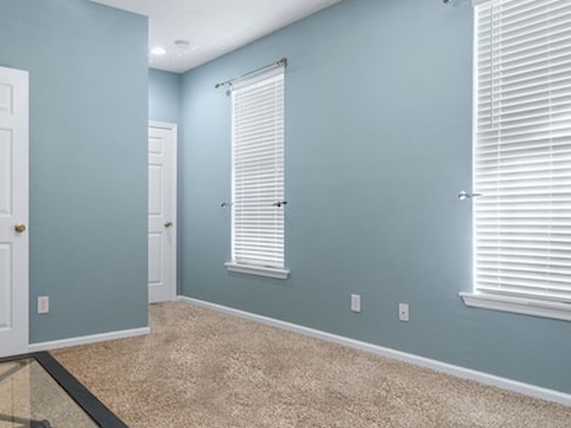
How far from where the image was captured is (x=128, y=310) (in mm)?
3957

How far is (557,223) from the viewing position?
284cm

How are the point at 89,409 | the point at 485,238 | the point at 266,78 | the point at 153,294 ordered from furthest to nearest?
the point at 153,294 → the point at 266,78 → the point at 485,238 → the point at 89,409

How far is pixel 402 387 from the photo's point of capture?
9.81 feet

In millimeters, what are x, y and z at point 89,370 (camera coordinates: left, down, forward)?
(1296, 1035, 3064)

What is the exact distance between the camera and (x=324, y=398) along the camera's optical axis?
277 centimetres

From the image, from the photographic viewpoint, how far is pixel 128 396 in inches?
104

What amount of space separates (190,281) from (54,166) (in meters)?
2.42

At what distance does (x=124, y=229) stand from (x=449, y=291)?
2.52m

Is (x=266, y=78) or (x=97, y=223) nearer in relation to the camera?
(x=97, y=223)

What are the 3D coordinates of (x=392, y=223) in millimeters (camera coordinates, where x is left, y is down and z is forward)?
(-752, 68, 3590)

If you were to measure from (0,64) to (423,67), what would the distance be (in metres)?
2.98

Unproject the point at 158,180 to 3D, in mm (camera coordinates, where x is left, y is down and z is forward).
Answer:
(1494, -392, 5523)

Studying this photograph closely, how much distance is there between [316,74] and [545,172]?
195 centimetres

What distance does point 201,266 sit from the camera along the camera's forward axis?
17.7 ft

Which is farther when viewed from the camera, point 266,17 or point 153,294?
point 153,294

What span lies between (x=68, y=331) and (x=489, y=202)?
3120mm

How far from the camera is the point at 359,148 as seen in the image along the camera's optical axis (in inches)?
150

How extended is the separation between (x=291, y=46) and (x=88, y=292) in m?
2.76

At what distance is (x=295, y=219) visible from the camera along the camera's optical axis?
4.32 meters

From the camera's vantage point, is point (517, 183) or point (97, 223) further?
point (97, 223)

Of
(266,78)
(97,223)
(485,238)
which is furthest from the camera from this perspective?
(266,78)

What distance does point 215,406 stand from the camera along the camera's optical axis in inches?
102
